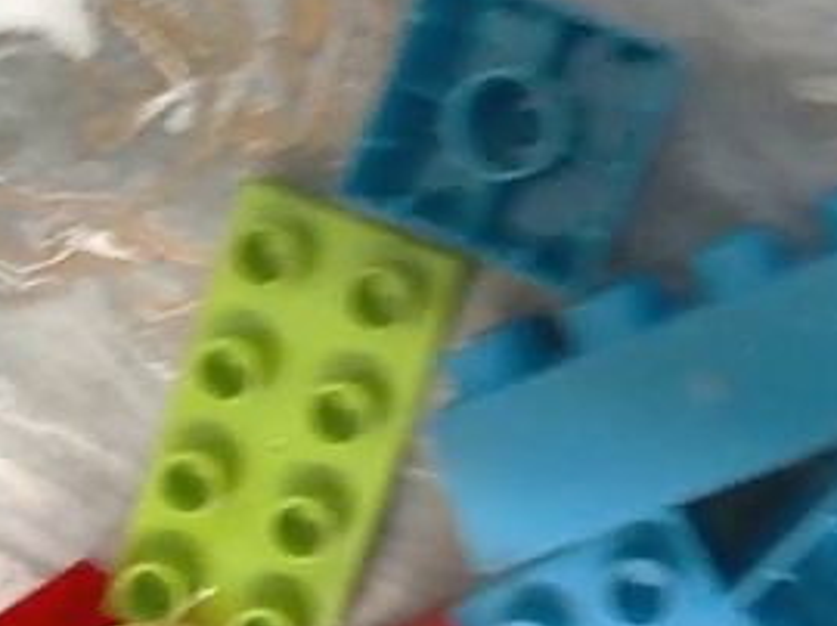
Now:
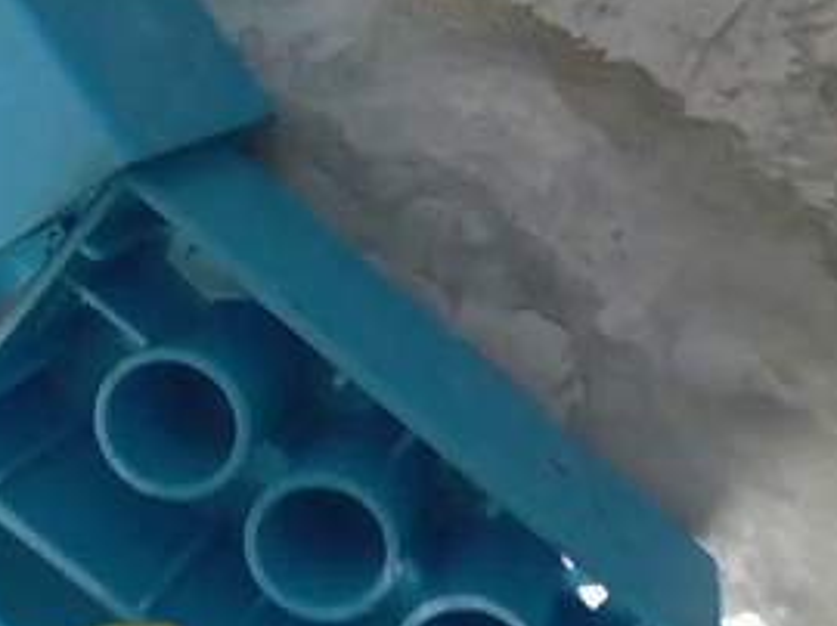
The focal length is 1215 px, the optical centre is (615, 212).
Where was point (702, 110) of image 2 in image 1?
out of view
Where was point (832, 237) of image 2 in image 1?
out of view
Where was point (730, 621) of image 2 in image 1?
out of view
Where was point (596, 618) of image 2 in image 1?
out of view
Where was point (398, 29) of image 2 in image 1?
out of view
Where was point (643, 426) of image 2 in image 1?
out of view
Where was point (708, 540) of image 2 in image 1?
out of view
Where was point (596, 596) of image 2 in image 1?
out of view
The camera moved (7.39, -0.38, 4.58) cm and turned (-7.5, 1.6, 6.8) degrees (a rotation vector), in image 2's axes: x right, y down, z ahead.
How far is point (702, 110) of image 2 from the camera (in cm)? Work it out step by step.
Match in image 1: out of view, so can't triangulate
Estimated depth ≈ 11.4 cm
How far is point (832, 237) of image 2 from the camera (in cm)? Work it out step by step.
Match in image 1: out of view, so can't triangulate
Estimated depth ≈ 11.6 cm
